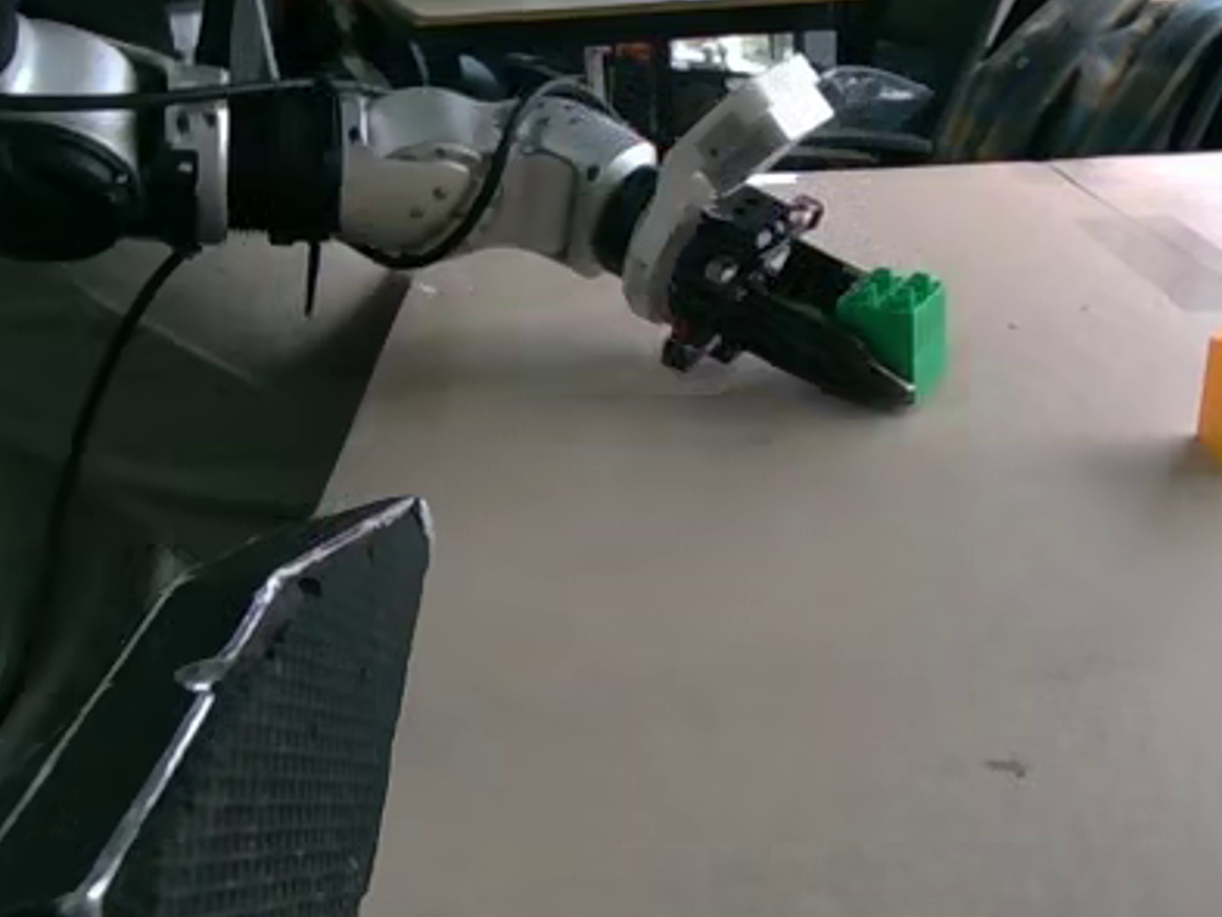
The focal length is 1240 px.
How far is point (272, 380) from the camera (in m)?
0.69
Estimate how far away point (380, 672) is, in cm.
9.0
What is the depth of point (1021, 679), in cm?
30.3
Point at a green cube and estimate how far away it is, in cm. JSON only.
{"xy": [890, 309], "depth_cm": 45.5}
